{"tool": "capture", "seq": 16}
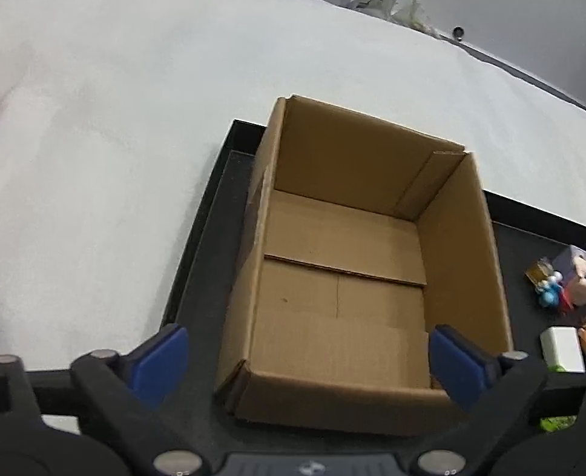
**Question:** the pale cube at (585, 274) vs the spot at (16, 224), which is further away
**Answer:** the pale cube at (585, 274)

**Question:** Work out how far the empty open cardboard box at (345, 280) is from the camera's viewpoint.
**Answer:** ~0.344 m

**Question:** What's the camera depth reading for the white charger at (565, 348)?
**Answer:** ~0.344 m

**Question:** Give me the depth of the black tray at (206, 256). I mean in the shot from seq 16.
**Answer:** ~0.344 m

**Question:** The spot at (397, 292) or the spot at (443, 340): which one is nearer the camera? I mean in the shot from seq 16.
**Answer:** the spot at (443, 340)

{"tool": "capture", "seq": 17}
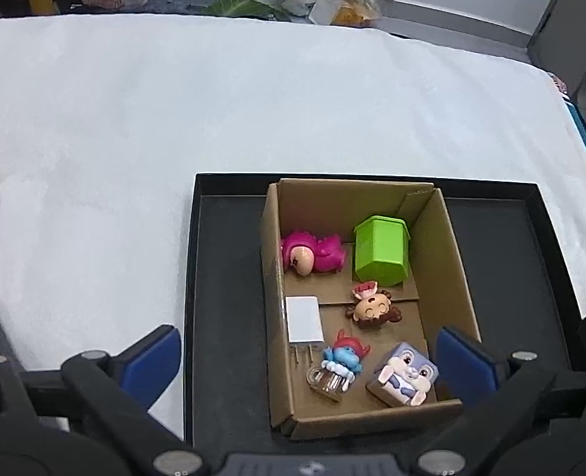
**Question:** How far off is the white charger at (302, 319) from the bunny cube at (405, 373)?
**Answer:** ~0.101 m

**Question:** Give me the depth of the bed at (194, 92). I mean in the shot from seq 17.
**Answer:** ~0.589 m

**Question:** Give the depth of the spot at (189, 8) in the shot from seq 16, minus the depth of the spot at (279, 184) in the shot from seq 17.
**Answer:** 0.168 m

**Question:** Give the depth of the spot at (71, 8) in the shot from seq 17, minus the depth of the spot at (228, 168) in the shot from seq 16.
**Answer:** 0.976 m

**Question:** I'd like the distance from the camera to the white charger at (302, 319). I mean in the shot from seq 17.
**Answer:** ~0.394 m

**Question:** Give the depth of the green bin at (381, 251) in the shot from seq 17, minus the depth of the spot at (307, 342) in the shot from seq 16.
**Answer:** 0.098 m

